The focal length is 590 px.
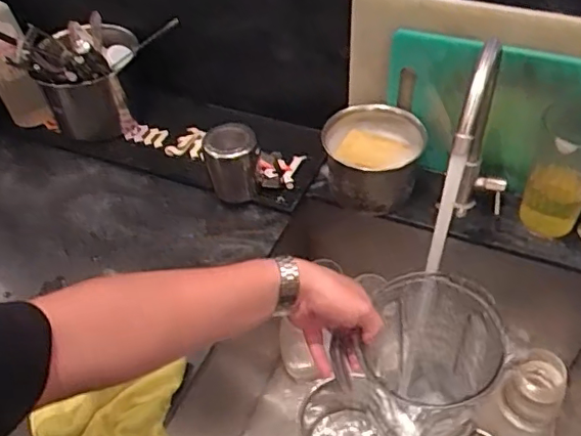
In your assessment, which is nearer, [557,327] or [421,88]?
[421,88]

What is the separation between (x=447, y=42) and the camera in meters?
0.736

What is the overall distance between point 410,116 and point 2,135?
624 millimetres

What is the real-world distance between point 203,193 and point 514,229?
440 mm

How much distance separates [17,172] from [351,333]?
1.905ft

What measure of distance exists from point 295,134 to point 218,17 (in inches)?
8.55

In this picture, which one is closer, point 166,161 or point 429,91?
point 429,91

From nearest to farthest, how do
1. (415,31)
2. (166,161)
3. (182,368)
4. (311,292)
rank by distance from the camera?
(311,292)
(182,368)
(415,31)
(166,161)

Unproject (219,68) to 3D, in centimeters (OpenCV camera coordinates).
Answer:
(-11.2, -23.6, 93.3)

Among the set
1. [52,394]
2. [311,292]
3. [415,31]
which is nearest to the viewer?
[52,394]

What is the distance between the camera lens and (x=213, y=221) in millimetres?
818

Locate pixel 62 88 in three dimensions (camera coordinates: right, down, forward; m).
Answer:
(-0.319, -0.181, 0.831)

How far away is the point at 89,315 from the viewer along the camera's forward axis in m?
0.479

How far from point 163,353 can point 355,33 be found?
49.7cm

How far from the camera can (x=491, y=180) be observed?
31.66 inches

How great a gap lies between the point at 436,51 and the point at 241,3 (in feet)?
0.915

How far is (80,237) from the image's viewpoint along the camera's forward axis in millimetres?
811

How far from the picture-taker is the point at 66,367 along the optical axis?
18.61 inches

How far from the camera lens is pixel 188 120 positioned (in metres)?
1.004

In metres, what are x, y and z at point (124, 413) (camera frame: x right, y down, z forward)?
(-0.176, 0.207, 0.627)

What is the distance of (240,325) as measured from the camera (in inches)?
21.78

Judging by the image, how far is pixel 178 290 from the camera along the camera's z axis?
526 millimetres
